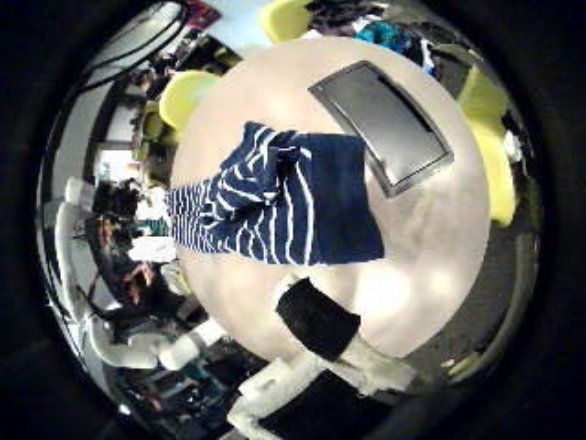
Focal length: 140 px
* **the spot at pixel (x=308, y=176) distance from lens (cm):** 17.3
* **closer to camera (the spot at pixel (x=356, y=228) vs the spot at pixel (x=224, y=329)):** spot at pixel (x=356, y=228)
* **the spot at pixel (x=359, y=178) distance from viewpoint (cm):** 17.0
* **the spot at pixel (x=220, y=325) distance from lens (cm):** 37.9
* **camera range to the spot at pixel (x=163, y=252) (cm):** 77.9
